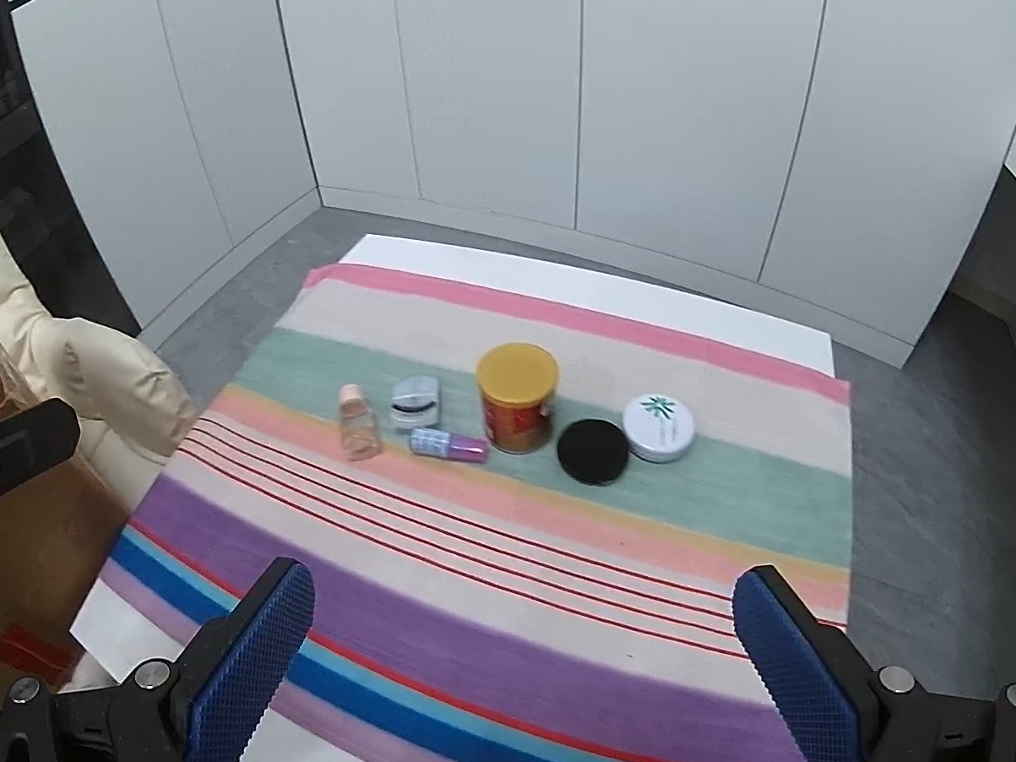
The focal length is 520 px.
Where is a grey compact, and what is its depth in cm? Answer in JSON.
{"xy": [417, 404], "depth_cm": 40.3}
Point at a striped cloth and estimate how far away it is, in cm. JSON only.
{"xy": [518, 589], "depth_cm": 32.5}
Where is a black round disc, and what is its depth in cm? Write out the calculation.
Position in the image: (594, 452)
Edges: (556, 452), (629, 452)
Size in the image = 629 - 556 = 73 px
Actual size ≈ 5.4 cm
Depth = focal length * actual size / size in the image = 520 * 5.4 / 73 = 38.5 cm
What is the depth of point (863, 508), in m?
0.840
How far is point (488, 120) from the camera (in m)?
1.109
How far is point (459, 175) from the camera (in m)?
1.270
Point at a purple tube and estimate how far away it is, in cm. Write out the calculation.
Position in the image: (449, 444)
Edges: (409, 438), (488, 451)
Size in the image = sqrt((488 - 409)^2 + (451 - 438)^2) = 80 px
Actual size ≈ 6.0 cm
Depth = focal length * actual size / size in the image = 520 * 6.0 / 80 = 39.0 cm
